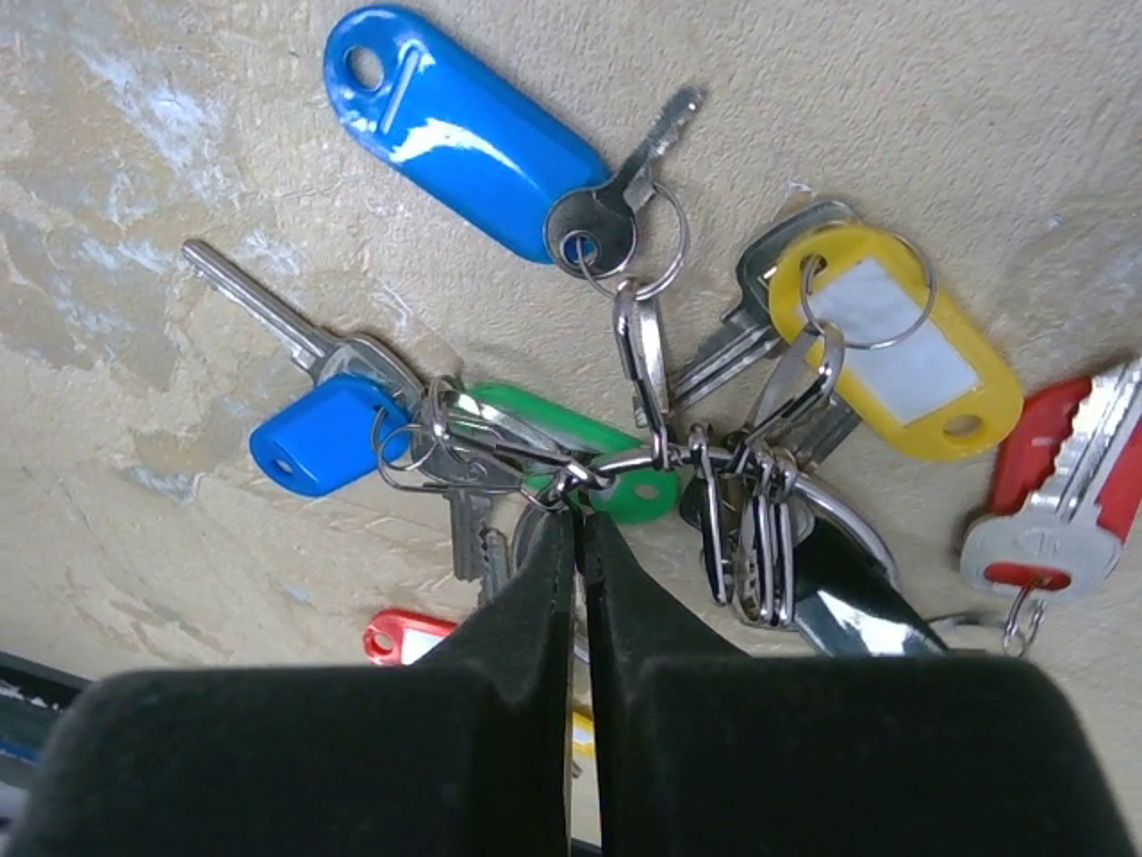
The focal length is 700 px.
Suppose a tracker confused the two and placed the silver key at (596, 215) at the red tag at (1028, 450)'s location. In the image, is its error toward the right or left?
right
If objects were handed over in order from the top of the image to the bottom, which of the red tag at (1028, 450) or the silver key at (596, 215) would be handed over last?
the red tag
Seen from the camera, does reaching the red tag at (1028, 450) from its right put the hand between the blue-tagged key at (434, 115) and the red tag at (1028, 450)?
no
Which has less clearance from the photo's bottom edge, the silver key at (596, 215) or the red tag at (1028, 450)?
the red tag
